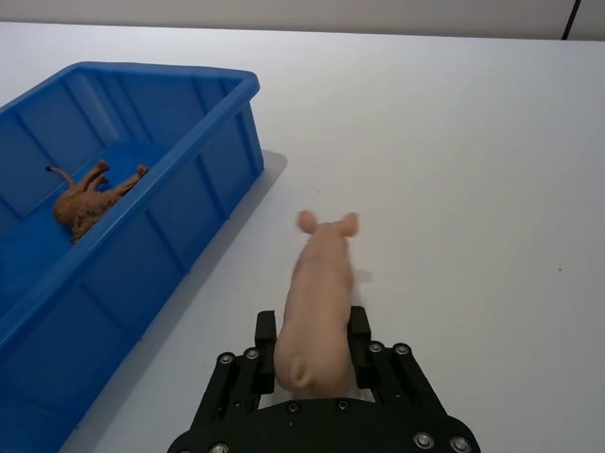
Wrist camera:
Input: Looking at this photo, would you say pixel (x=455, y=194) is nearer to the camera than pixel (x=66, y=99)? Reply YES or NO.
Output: YES.
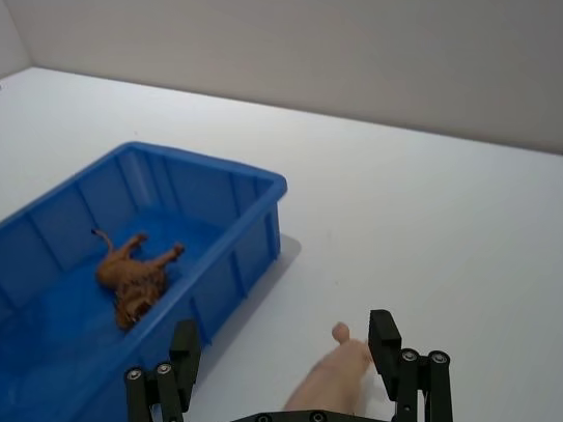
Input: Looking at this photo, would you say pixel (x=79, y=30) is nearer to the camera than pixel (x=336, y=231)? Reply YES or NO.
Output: NO.
